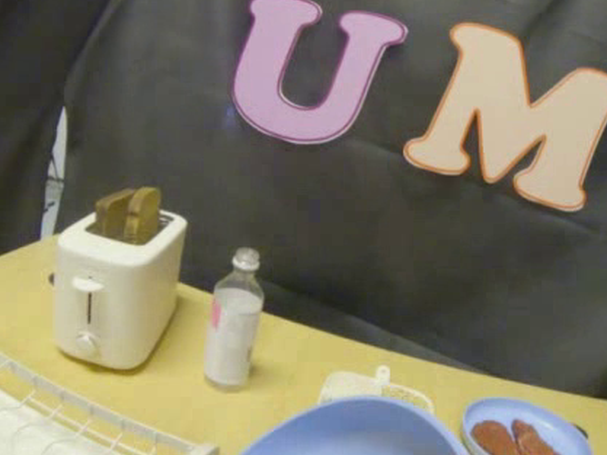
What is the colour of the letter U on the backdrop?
Light purple
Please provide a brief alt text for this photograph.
Tabletop with kitchen items before a dark backdrop
What's the camera's distance to the white toaster @ (117, 294)? No need to be exact. Answer in a sentence.
The white toaster @ (117, 294) sits 50 centimeters from the camera.
The tan table @ (309, 361) further away than the small blue dish @ (530, 438)? Write 1 for yes and 0 for no.
1
How far back from the lens is point (299, 282)? No need to be exact. Answer in a sentence.
From where the picture was taken, point (299, 282) is about 88 centimeters away.
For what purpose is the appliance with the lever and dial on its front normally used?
Toasting bread
